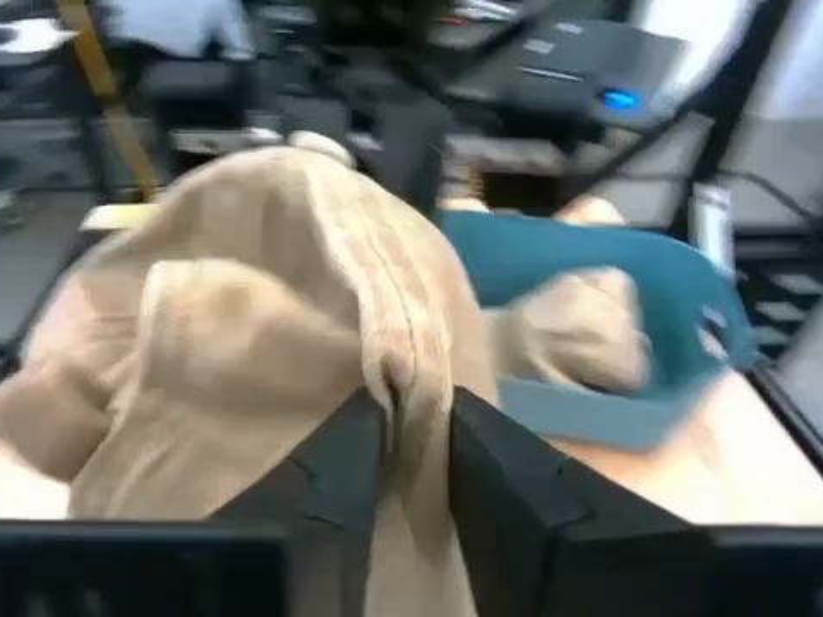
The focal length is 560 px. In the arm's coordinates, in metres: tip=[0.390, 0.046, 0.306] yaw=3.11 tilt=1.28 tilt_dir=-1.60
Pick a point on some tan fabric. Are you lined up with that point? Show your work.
Tan fabric: pixel (280, 297)
Going straight down, the gripper lands at: (414, 411)
Offset right in the image ≈ -0.029 m
Offset up in the image ≈ 0.025 m
Image right, in the arm's axes = (cos(yaw), sin(yaw)) = (cos(3.11), sin(3.11)) = (-1.000, 0.032)
Image up, in the arm's axes = (-sin(yaw), cos(yaw)) = (-0.032, -1.000)
Move = offset right × image right + offset up × image up = -0.029 × (-1.000, 0.032) + 0.025 × (-0.032, -1.000) = (0.028, -0.026) m
Target = tip + move = (0.390, 0.046) + (0.028, -0.026) = (0.418, 0.020) m
Distance to move = √(0.028² + (-0.026)²) = 0.038 m
Lined up (within 0.02 m)? 0.038 ≥ 0.02, so no
